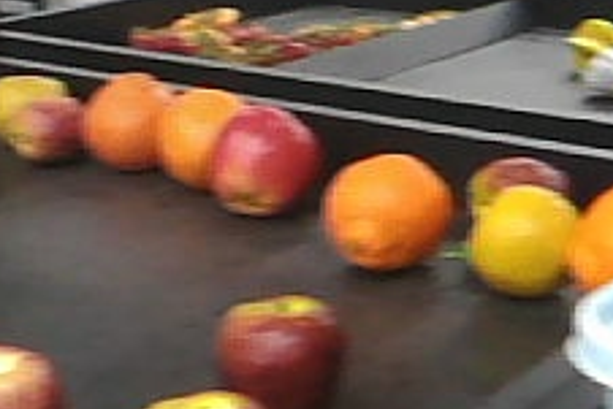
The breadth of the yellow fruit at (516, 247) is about 6.6 centimeters.
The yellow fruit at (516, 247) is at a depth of 94.9 centimeters.
